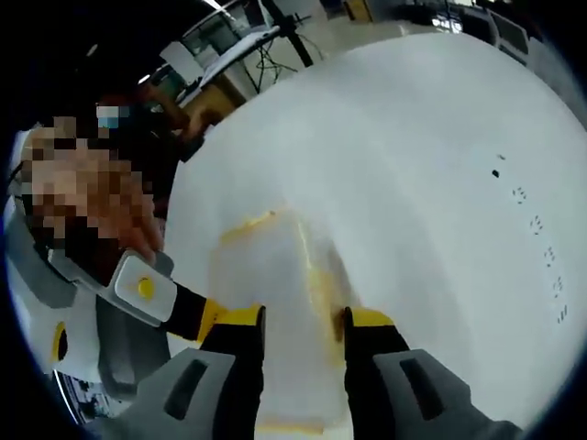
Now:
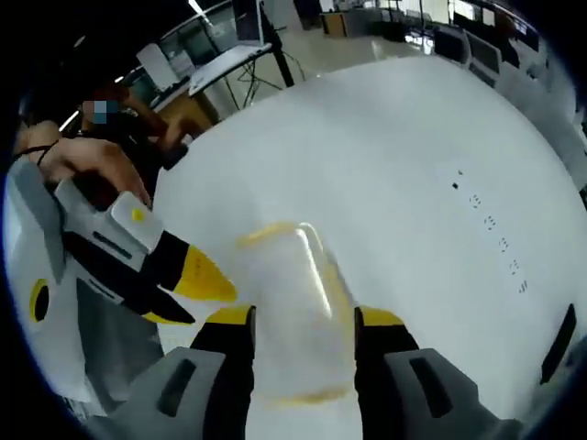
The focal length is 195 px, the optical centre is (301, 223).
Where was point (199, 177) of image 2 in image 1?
[211, 167]
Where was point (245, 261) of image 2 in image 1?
[236, 257]
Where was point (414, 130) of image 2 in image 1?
[441, 105]
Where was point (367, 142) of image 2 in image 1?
[382, 120]
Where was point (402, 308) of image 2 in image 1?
hidden
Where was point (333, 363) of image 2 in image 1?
[305, 384]
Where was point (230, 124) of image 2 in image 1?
[245, 112]
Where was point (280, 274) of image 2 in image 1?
[265, 275]
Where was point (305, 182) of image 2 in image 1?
[306, 170]
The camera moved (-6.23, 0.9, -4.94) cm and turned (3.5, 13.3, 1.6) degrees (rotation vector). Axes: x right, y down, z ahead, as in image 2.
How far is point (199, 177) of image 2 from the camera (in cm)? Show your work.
Same point in image 1: (211, 167)
Lens distortion: too large to triangulate
Depth ≈ 40.0 cm
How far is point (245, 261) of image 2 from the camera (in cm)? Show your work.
Same point in image 1: (236, 257)
Lens distortion: small
Without the rotation = (236, 257) rotated by (-3.5, -13.3, -1.6) degrees = (180, 277)
Disparity in x = 180 − 245 = -65 px
Pixels from centre = 180 − 301 = -121 px
Depth = (focal length × move right − pixels from centre × move ahead) ÷ disparity = (195 × (-6.23) − (-121) × (-4.94)) ÷ (-65) = (-1214.85 − 597.74) ÷ (-65) = -1812.59 ÷ (-65) = 27.9 cm
